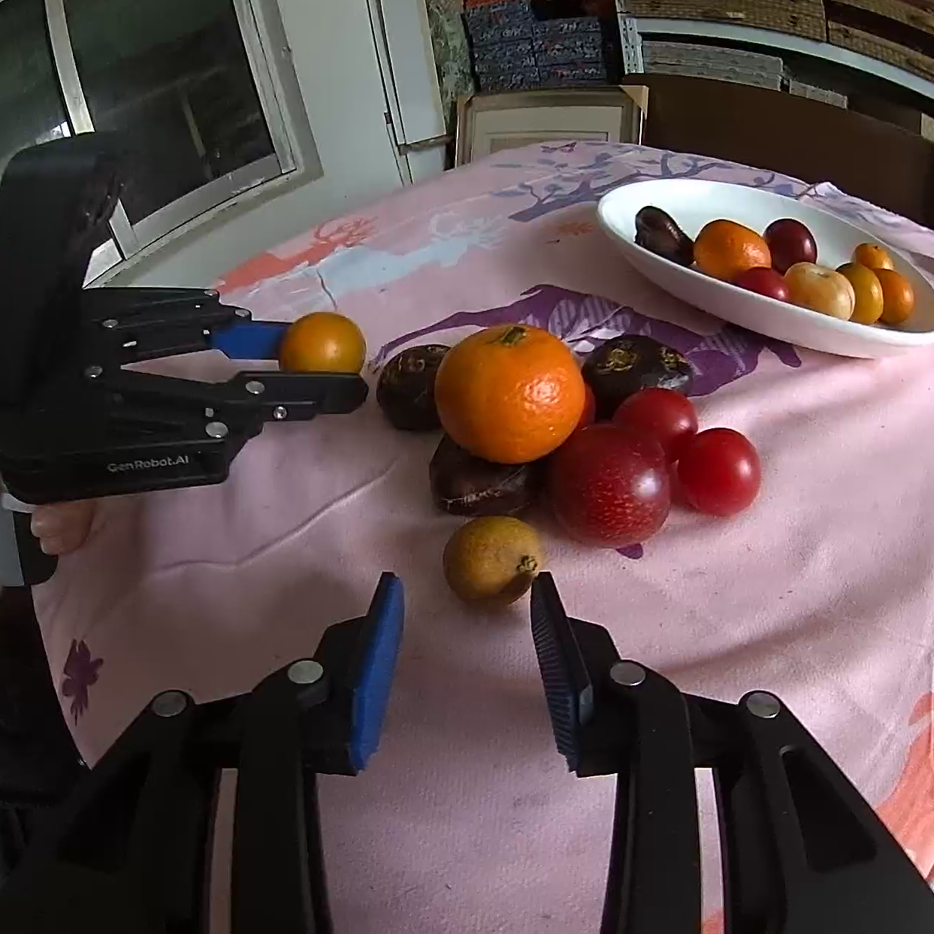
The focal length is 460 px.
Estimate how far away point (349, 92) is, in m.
1.024
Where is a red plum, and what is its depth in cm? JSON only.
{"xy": [610, 484], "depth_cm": 12.6}
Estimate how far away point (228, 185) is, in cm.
102.4
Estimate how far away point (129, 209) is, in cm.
85.1
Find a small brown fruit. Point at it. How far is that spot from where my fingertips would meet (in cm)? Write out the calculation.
Where the fingertips would meet: at (472, 596), depth ~ 12.9 cm
Small brown fruit: at (494, 560), depth ~ 12.5 cm
Ahead = object depth - fingertip depth = 12.5 - 12.9 = -0.4 cm
Right of the fingertips ~ 0.6 cm
Down from the fingertips ~ -1.1 cm
Distance = sqrt(ahead**2 + right**2 + down**2) = sqrt((-0.4)**2 + 0.6**2 + (-1.1)**2) = 1.3 cm
